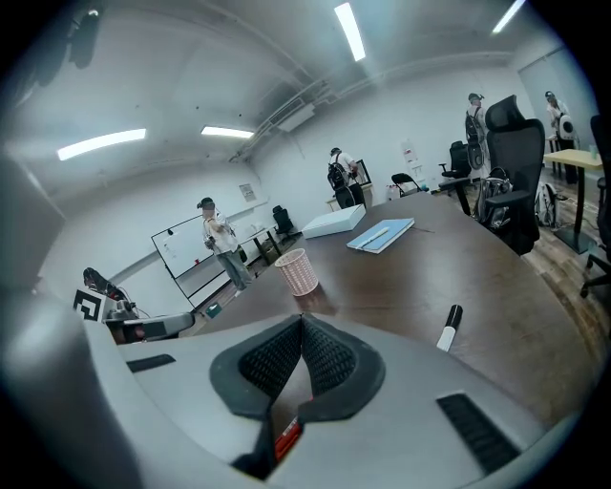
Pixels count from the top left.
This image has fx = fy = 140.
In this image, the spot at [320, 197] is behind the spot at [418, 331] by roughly 3.9 m.
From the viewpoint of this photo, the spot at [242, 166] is 4.3 m away.
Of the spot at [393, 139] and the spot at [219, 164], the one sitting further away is the spot at [219, 164].
